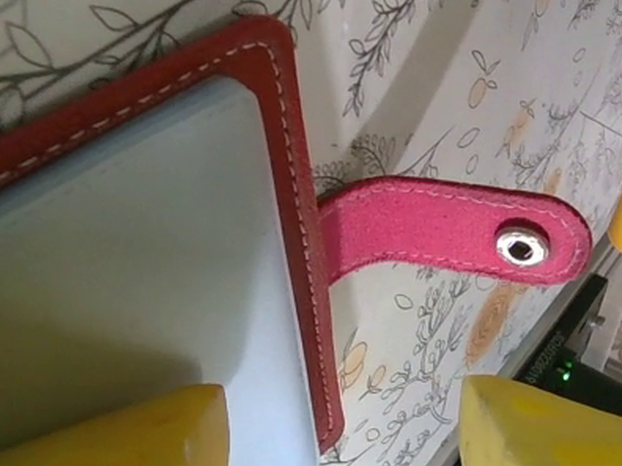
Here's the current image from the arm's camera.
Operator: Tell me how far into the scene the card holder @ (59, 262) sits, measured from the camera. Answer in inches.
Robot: 2.7 in
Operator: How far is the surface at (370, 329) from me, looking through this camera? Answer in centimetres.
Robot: 15.8 cm
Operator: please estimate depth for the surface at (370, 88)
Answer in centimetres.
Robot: 11.4 cm
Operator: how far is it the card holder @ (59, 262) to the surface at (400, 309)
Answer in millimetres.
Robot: 114 mm
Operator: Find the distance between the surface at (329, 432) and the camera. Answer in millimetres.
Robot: 144 mm
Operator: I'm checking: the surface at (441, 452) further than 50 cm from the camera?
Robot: no
